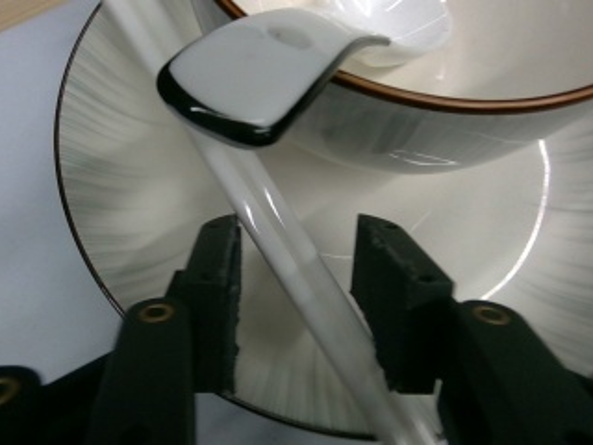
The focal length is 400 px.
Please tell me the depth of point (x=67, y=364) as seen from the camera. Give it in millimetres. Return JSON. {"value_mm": 118}
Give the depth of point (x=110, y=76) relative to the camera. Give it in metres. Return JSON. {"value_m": 0.124}
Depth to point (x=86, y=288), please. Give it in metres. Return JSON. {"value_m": 0.125}
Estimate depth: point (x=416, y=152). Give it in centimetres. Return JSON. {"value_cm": 8.7}
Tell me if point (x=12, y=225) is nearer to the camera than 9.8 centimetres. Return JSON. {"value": false}
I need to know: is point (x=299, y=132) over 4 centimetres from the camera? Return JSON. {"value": true}
